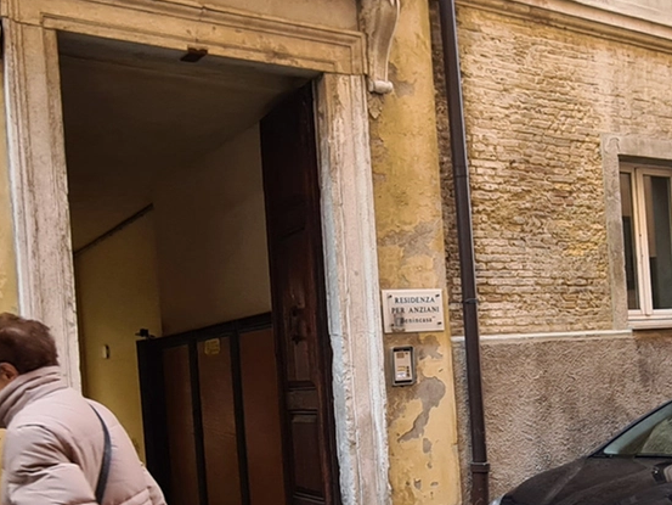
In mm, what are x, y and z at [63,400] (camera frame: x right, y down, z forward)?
(-820, 447, 2921)

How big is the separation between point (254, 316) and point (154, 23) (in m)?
3.12

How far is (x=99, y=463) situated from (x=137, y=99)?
508 cm

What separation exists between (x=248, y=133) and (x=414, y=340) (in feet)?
8.37

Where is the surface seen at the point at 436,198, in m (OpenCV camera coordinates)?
(0.74, -0.40, 7.47)

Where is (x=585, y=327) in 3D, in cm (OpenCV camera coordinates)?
(206, 63, 838)

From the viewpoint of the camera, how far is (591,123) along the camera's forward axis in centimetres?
873

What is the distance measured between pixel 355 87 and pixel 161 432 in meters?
5.51

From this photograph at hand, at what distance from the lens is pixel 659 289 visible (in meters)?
9.53

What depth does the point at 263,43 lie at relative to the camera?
6752 millimetres

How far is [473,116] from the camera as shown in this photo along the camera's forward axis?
7873 millimetres

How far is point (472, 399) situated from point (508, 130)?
220 centimetres

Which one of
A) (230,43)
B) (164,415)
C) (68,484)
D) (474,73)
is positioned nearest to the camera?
(68,484)

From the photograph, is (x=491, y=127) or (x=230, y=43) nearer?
(x=230, y=43)

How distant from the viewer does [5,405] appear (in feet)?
9.83

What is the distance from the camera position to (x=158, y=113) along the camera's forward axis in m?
8.00

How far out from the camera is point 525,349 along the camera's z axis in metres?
7.87

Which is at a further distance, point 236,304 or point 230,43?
point 236,304

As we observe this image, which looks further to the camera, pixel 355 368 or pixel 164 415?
pixel 164 415

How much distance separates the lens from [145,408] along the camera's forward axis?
11285mm

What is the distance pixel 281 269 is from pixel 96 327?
612 cm

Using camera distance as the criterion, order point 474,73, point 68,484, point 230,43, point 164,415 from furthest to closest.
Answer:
point 164,415 > point 474,73 > point 230,43 > point 68,484

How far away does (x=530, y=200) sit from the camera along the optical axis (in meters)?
8.14
